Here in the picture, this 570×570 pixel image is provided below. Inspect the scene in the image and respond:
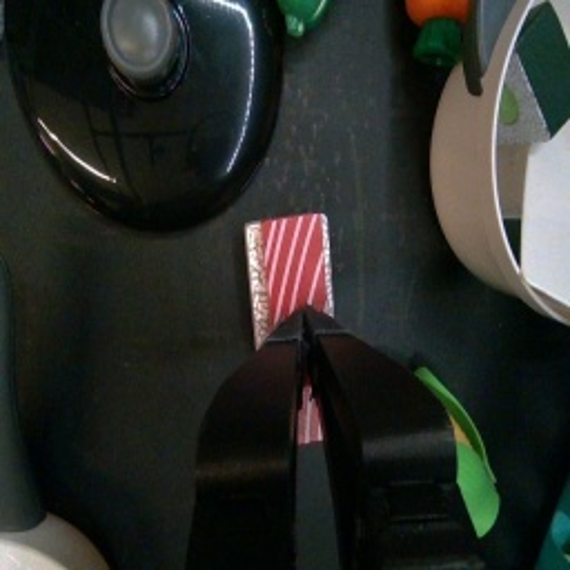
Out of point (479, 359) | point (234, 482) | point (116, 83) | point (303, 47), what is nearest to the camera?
point (234, 482)

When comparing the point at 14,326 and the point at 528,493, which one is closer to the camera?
the point at 14,326

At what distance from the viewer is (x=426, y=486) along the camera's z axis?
71mm

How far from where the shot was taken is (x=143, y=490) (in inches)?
6.53

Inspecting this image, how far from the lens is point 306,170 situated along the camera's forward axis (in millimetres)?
161

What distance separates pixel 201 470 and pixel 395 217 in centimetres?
13.3

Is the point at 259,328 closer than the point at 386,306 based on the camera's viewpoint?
Yes

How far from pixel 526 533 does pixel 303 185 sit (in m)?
0.20

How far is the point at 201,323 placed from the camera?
161 millimetres

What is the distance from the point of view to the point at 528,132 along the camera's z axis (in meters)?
0.14

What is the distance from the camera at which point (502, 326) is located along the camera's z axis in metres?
0.19

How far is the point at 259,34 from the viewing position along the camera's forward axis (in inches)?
5.56

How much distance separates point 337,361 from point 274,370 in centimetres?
1.8

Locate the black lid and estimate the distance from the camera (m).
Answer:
(145, 107), 0.137 m

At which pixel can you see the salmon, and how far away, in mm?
(295, 277), 148 mm

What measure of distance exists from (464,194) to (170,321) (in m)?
0.13

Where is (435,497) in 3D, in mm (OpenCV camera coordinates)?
(30, 32, 70)

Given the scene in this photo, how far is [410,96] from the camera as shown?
0.542 ft

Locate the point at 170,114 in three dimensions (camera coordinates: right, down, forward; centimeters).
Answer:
(-4.6, -5.0, 13.9)
